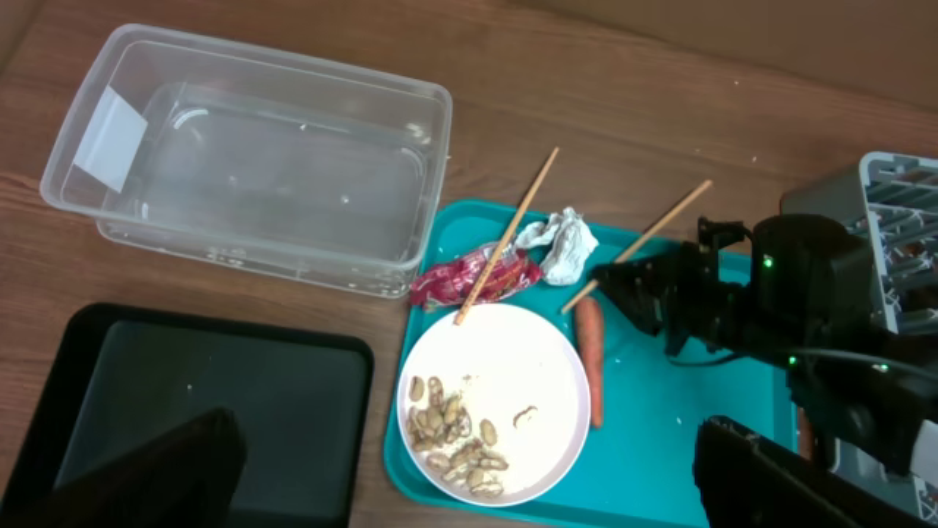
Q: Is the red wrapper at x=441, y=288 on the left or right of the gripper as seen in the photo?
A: Left
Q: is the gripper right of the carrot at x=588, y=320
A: No
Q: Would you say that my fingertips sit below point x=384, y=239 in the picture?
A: Yes
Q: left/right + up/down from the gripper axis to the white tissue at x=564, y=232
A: Right: 0.094 m, down: 0.107 m
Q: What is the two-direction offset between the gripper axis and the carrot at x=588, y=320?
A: Right: 0.119 m, down: 0.189 m
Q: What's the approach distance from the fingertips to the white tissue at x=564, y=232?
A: 0.370 m
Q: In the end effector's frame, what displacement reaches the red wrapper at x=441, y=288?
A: Left: 0.028 m, down: 0.156 m, forward: 0.344 m
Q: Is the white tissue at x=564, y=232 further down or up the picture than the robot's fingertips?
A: Up
